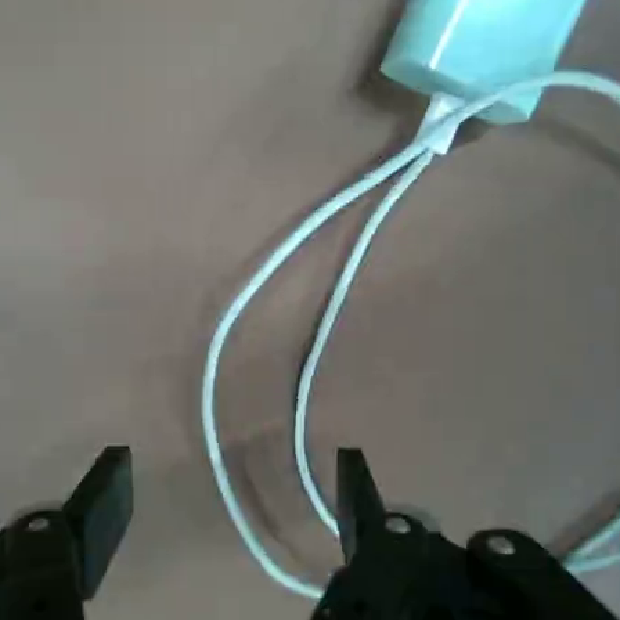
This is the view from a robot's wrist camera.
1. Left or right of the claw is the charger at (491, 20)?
Right
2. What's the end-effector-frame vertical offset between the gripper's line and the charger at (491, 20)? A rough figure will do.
Up 12 cm
